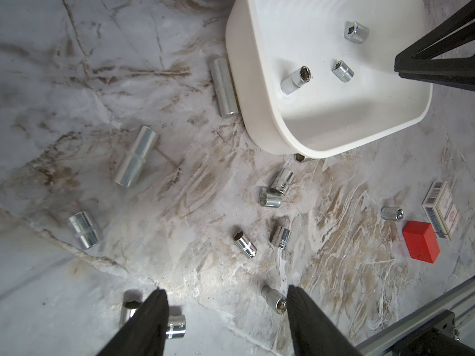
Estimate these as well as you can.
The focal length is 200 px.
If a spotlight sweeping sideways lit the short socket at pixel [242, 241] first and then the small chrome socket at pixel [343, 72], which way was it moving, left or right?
Right.
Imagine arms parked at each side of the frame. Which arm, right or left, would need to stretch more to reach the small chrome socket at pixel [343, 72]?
Left.
